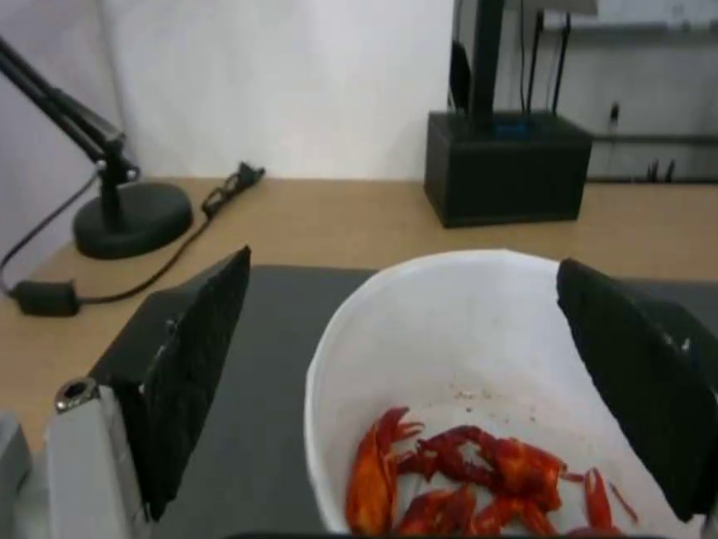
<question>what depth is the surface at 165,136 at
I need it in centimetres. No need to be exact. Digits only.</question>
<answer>68</answer>
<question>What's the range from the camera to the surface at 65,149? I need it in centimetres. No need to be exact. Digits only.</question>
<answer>66</answer>
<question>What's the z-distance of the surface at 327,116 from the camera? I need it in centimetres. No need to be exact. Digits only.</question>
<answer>66</answer>
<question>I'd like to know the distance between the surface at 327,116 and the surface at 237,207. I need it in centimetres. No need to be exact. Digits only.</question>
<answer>18</answer>
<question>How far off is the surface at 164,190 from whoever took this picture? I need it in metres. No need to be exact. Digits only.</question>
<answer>0.59</answer>
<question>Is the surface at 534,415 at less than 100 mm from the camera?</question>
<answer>no</answer>
